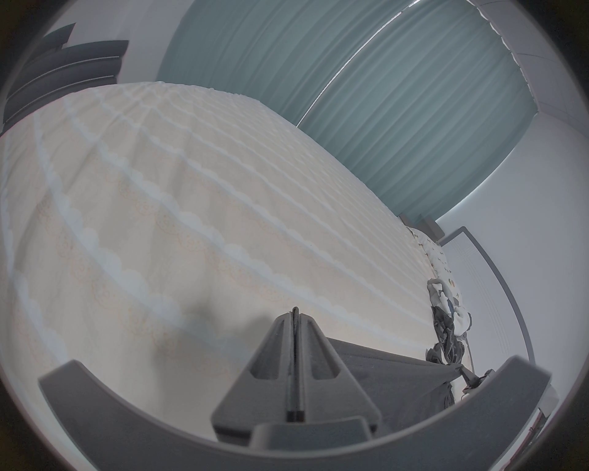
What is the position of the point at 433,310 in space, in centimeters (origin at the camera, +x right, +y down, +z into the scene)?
(53.1, 28.3, 44.7)

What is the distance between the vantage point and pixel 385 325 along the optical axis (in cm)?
22.4

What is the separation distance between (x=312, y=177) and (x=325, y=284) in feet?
1.02

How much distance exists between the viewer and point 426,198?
4.364 feet

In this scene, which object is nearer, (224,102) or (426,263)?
(224,102)

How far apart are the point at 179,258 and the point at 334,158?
3.277 feet

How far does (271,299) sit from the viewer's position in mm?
144

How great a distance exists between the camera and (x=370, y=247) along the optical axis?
372 mm

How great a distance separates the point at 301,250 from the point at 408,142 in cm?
151.7

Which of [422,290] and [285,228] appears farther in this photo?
[422,290]

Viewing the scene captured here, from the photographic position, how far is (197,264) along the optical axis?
0.12 metres

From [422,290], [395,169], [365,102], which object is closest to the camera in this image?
[422,290]

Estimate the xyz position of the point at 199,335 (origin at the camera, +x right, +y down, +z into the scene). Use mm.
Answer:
(-67, 70, 91)

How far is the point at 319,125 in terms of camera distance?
3.649 feet

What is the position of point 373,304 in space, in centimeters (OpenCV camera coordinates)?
(13.4, 11.6, 23.8)

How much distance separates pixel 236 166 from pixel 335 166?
635 mm

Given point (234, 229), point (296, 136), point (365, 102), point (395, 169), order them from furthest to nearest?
point (395, 169)
point (365, 102)
point (296, 136)
point (234, 229)

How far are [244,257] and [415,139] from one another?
1.62 meters

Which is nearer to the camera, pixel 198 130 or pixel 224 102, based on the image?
pixel 198 130

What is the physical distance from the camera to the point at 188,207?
0.14 meters

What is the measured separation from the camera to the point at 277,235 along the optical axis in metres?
0.20

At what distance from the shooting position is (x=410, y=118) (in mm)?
917

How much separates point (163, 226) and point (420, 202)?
1937 mm
